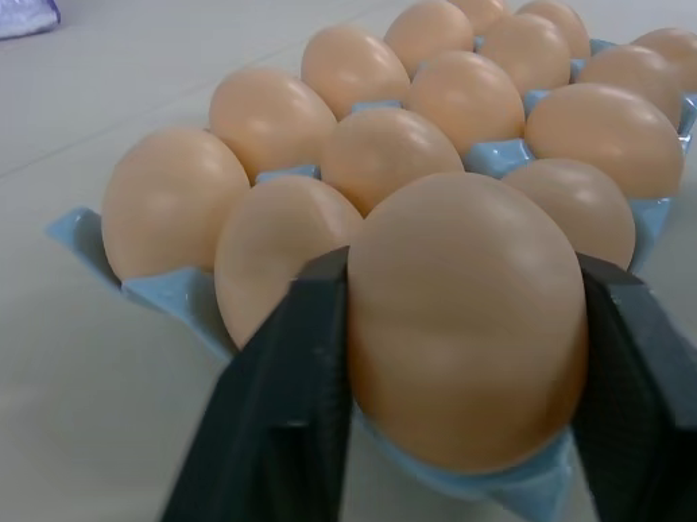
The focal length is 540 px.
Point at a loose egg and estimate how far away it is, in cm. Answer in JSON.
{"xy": [464, 310], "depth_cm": 7.4}
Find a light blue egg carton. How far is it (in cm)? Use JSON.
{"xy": [159, 292], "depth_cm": 12.2}
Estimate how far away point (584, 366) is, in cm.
7.9
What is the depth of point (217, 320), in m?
0.127
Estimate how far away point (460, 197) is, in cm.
8.3
